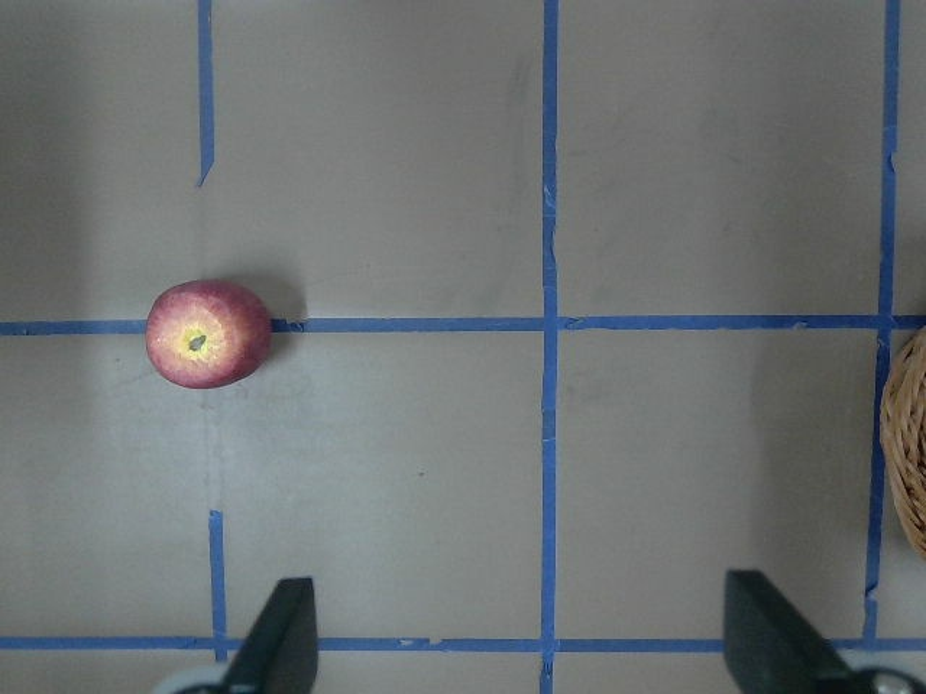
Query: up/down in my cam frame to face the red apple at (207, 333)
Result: Up
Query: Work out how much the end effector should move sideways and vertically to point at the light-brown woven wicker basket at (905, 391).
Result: Right: 25.7 cm and up: 0.3 cm
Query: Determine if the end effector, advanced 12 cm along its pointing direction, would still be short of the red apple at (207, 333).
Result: Yes
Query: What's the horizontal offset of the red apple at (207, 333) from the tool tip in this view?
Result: Left: 17.5 cm
